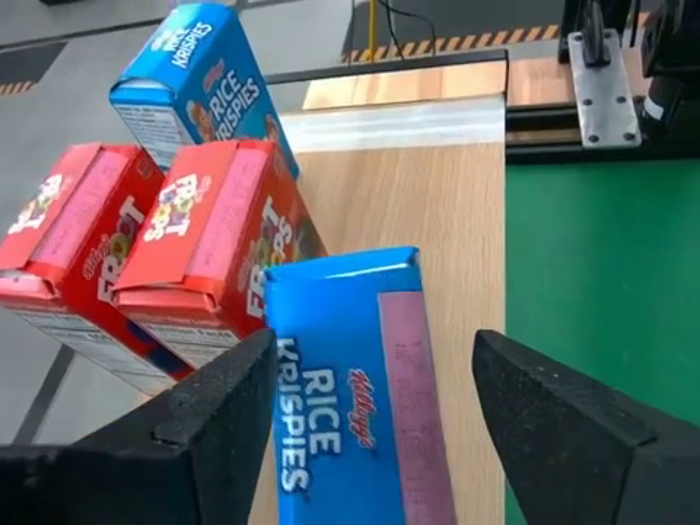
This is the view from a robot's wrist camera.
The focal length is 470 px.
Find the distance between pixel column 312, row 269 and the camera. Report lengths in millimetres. 124 mm
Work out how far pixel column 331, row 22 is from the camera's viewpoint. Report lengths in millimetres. 2315 mm
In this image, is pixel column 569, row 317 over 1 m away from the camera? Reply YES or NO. NO
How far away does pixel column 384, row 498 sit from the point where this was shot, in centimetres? 10.7 cm
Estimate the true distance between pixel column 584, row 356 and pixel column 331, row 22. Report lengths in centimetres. 232.9 cm
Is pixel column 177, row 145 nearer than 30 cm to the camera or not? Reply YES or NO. YES
